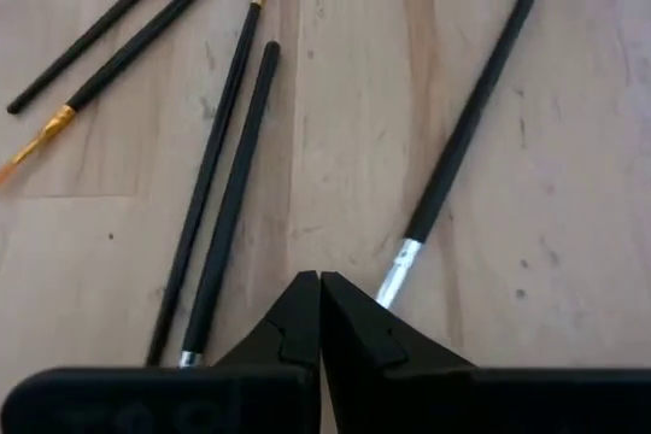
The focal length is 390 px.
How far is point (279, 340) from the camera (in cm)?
6.7
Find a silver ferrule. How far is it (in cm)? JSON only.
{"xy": [410, 248], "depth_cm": 11.8}
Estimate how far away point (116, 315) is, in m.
0.13
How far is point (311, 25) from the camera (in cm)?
15.1
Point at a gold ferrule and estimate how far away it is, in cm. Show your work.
Pixel: (62, 119)
Edge pixels: (17, 163), (72, 109)
Apparent size = sqrt((72 - 17)^2 + (163 - 109)^2) = 77 px
Physical size ≈ 2.9 cm
Depth = focal length * physical size / apparent size = 390 * 2.9 / 77 = 14.7 cm
